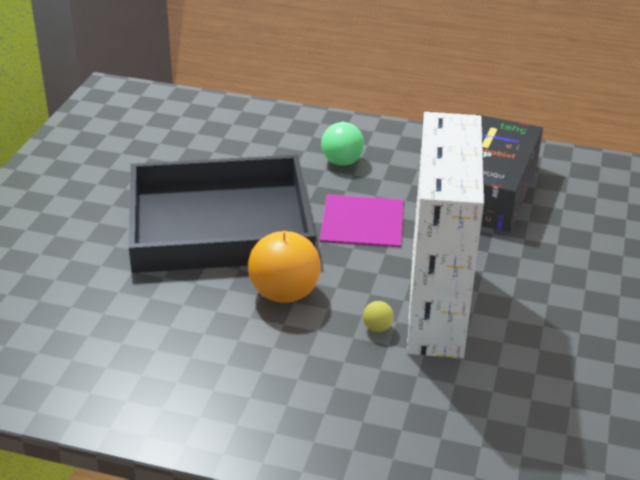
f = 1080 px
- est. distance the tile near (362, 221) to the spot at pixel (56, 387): 0.44 m.
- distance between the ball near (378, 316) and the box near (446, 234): 0.15 m.
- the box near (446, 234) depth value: 1.05 m.
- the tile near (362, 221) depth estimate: 1.33 m.
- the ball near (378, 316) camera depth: 1.15 m.
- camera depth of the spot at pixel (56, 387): 1.10 m.
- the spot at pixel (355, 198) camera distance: 1.38 m.
